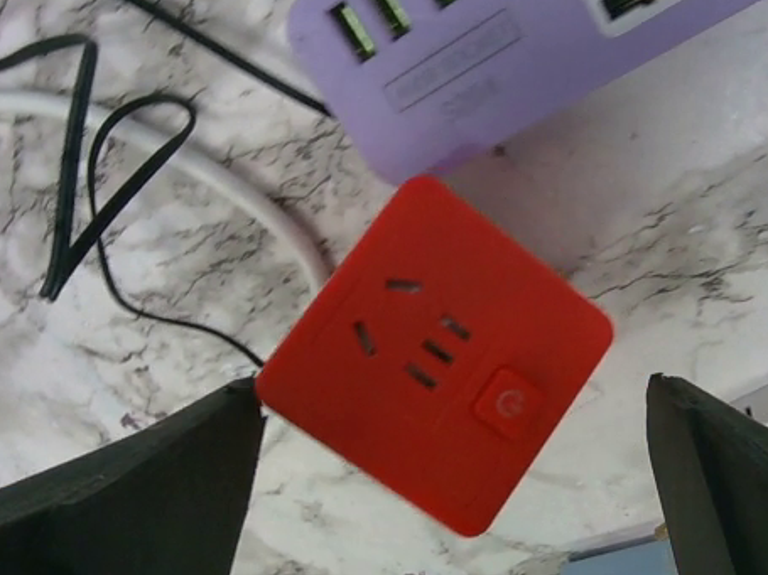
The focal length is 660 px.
Which is it in the photo: is the red cube @ (438, 353) to the left or to the right of the purple strip @ (581, 2)? Format: JSON
Answer:
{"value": "left"}
Down or up: in the picture, where is the purple strip @ (581, 2) compared with the red cube @ (438, 353)? Format: JSON
Answer:
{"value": "up"}
